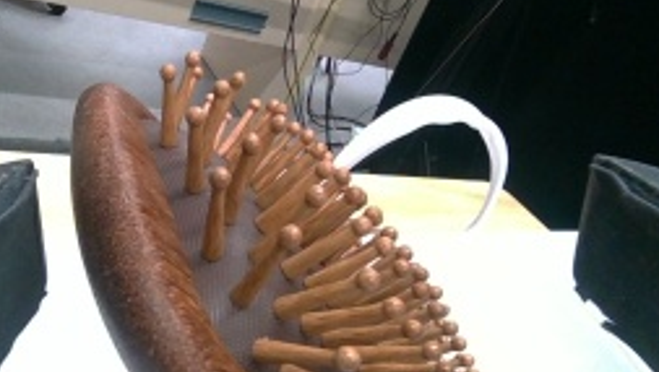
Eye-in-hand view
Query: From where this photo was taken, how far away is the point at (363, 115)? Answer in a sentence.
Result: The point at (363, 115) lies at roughly 2.0 metres from the camera.
Query: What depth would a depth sensor at the camera report for the point at (384, 81)? Answer in a sentence.
Result: The range from the camera to the point at (384, 81) is 2.0 metres.
Query: Identify the one closer to the camera: the point at (246, 68) or the brush seen at (220, 277). Answer in a sentence.
Result: Out of the point at (246, 68) and the brush seen at (220, 277), closest to the camera is the brush seen at (220, 277).
Query: Which lies at the greater depth: the point at (649, 63) or the point at (519, 146)? Answer in a sentence.
Result: Of the point at (649, 63) and the point at (519, 146), the one with the larger depth is the point at (519, 146).
Query: how far away is the point at (431, 1) from the camera in this shot
Answer in a sentence.
Result: From the viewpoint of this photo, the point at (431, 1) is 1.3 metres away.
Query: Between the brush seen at (220, 277) and the point at (246, 68), how far is it? Answer in a sentence.
Result: The point at (246, 68) and the brush seen at (220, 277) are 1.8 metres apart.
